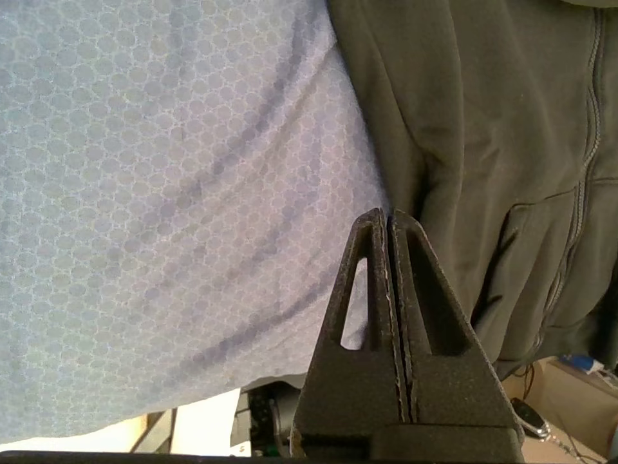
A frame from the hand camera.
Work out which of pixel [511, 357] and pixel [174, 26] is closer to the camera.
pixel [174, 26]
Work out which of pixel [547, 387] and pixel [478, 194] is closer to the camera.
pixel [478, 194]
Work out which of pixel [334, 49] and pixel [557, 20] is closer to the camera.
pixel [334, 49]
Camera-to-pixel [232, 171] range?
21.2 centimeters
